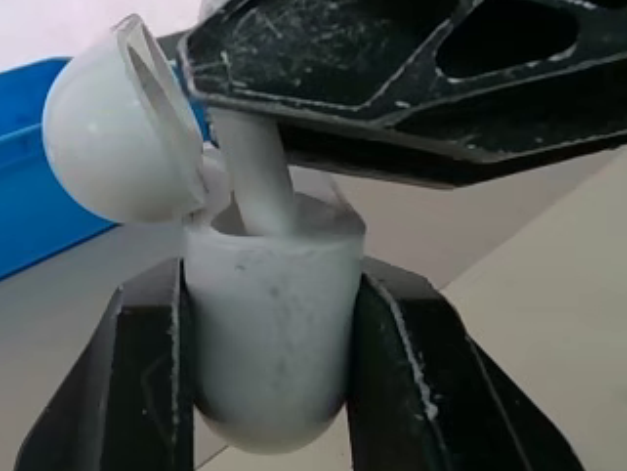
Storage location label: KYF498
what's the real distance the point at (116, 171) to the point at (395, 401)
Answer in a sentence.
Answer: The estimated distance from the point at (395, 401) to the point at (116, 171) is 3.5 centimeters.
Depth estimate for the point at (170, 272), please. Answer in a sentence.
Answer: The point at (170, 272) is at a depth of 8.3 centimeters.
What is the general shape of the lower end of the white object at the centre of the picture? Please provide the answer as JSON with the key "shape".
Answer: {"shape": "rounded"}
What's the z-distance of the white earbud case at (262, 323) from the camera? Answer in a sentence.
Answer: From the lens, the white earbud case at (262, 323) is about 7.7 centimeters away.
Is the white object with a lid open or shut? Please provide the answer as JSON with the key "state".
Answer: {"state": "open"}
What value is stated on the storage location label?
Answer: The storage location label states KYF498.
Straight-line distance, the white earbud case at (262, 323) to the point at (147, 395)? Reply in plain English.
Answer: Straight-line distance, the white earbud case at (262, 323) to the point at (147, 395): 1.7 centimeters.
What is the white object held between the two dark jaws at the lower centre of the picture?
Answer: A white earbud case
